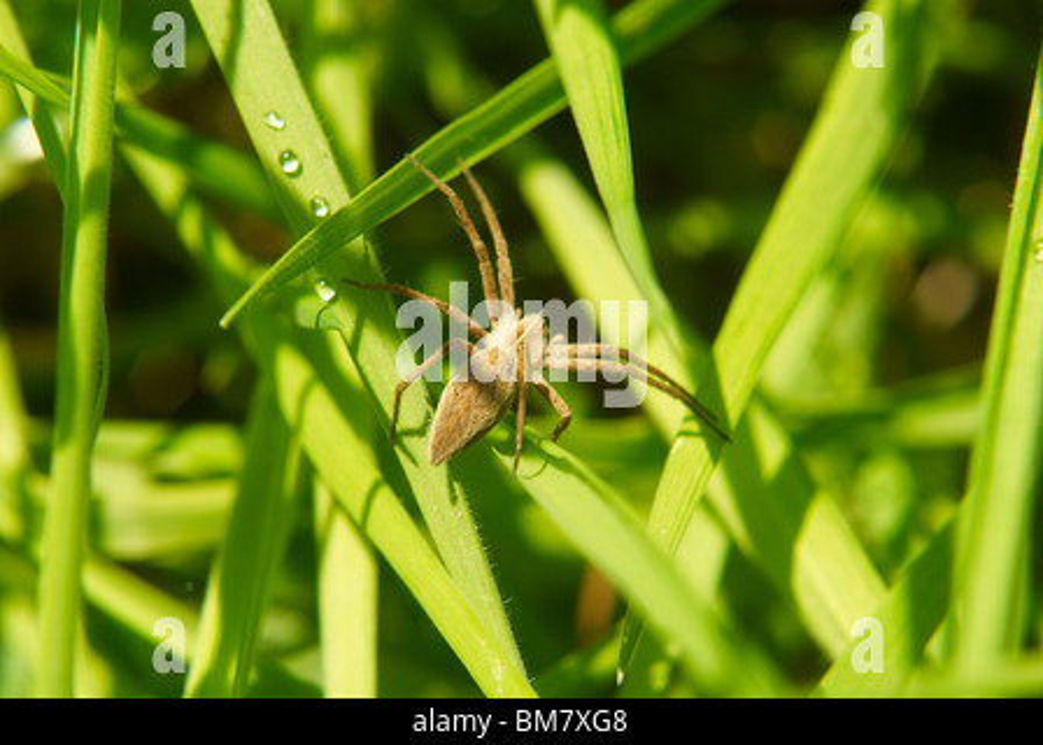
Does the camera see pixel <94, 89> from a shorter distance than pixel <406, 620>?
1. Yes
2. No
1

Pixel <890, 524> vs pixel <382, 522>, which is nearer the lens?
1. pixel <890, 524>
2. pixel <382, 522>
2

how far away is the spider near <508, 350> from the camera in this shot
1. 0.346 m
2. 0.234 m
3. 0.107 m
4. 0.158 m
3

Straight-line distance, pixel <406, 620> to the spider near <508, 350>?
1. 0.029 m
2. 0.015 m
1

